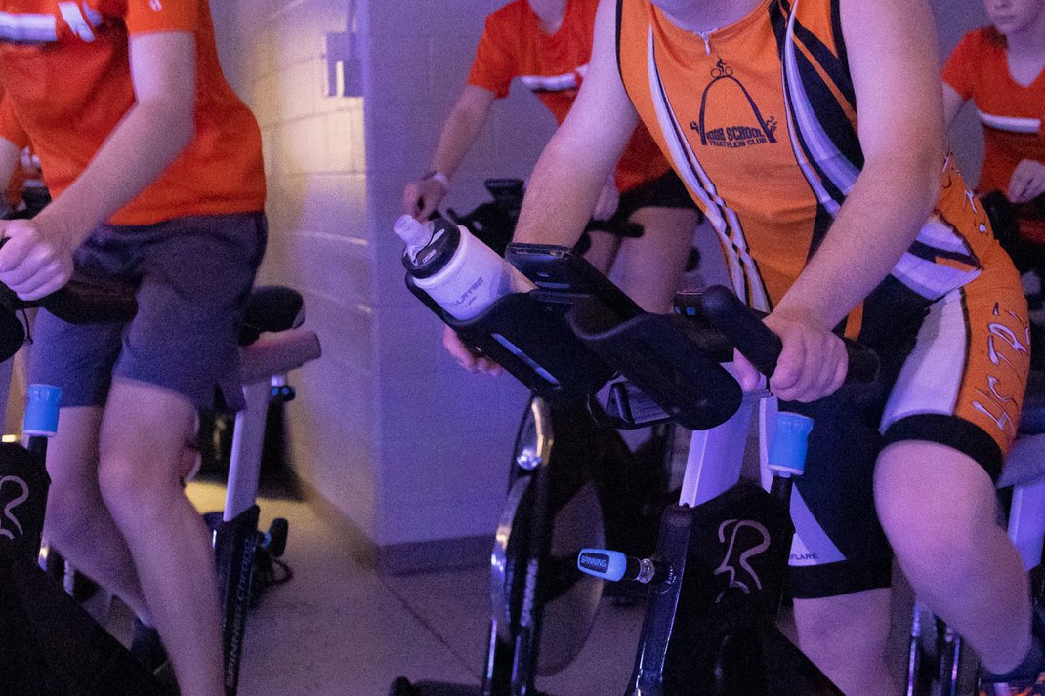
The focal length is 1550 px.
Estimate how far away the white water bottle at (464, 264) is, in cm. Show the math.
Opposite edges: (396, 219), (490, 307)
Real size ≈ 10.4 cm
Size in pixels = √((490 − 396)² + (307 − 219)²) = 129 px
Depth = focal length × real size ÷ size in pixels = 1550 × 10.4 ÷ 129 = 125.0 cm
